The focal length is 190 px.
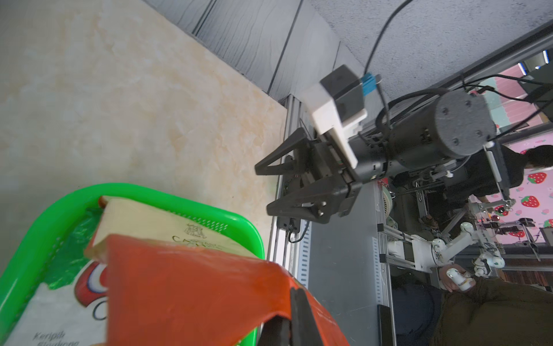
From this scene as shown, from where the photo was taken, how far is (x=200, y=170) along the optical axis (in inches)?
15.43

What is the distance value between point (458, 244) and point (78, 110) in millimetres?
1178

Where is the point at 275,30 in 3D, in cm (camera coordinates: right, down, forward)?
(-1.9, -36.1, 49.0)

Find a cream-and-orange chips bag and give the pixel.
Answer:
(194, 293)

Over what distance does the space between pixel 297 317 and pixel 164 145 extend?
1.260ft

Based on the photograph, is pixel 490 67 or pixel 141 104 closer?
pixel 141 104

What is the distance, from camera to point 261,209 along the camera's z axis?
1.513 feet

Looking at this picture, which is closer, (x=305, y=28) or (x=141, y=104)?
(x=141, y=104)

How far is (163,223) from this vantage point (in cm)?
23.2

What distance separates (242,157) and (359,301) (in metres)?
0.530

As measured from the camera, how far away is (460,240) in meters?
0.782

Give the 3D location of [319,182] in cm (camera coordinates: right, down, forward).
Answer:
(3.9, 0.1, 20.2)

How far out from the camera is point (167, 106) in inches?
14.97

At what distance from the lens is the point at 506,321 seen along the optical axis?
0.651 metres

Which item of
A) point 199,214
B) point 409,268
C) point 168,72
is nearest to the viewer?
point 199,214

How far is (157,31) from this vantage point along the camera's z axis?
15.91 inches

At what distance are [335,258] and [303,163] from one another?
41.9 centimetres

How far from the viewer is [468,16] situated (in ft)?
1.363
